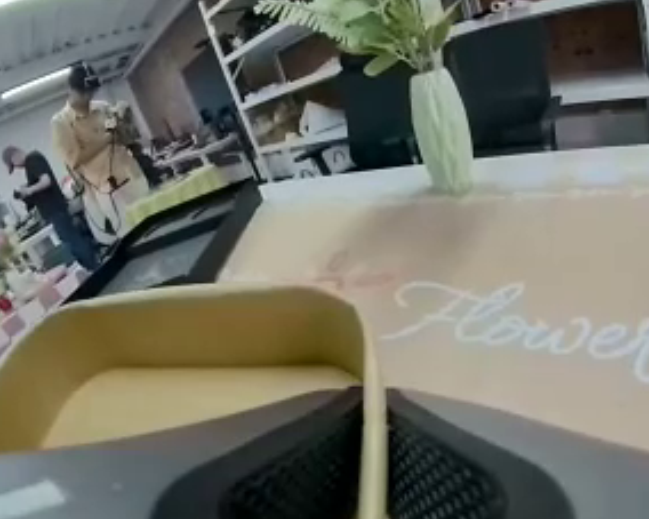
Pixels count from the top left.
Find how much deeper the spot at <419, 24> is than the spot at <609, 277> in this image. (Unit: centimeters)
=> 8.3 centimetres
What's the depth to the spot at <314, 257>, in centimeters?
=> 32.5 centimetres
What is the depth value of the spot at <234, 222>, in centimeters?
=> 43.8 centimetres
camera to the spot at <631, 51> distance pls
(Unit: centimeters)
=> 119.7 centimetres
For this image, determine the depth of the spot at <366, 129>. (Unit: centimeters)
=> 171.0 centimetres
